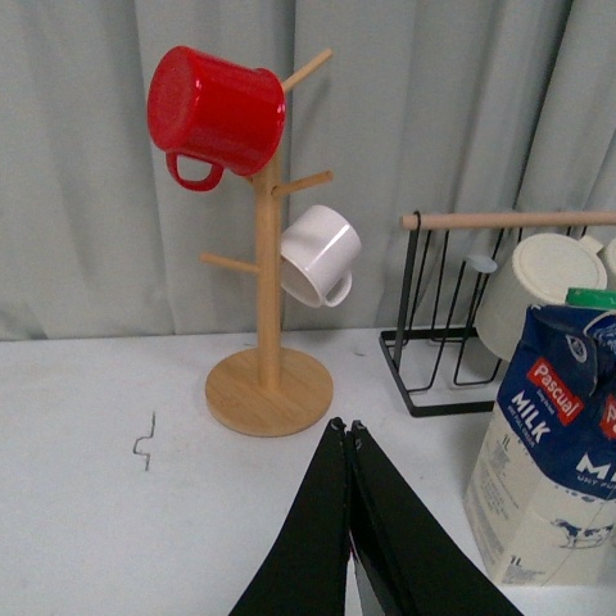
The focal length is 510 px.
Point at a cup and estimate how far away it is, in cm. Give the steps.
Position in the image: (216, 112)
Edge pixels: (148, 106), (278, 143)
Size in the image = √((278 − 148)² + (143 − 106)²) = 135 px
Real size ≈ 9.2 cm
Depth = focal length × real size / size in the image = 510 × 9.2 / 135 = 34.8 cm
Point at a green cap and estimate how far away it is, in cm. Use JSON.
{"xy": [589, 298], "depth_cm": 27.6}
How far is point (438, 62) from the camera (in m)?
0.443
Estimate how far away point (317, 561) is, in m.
0.064
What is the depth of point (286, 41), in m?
0.423
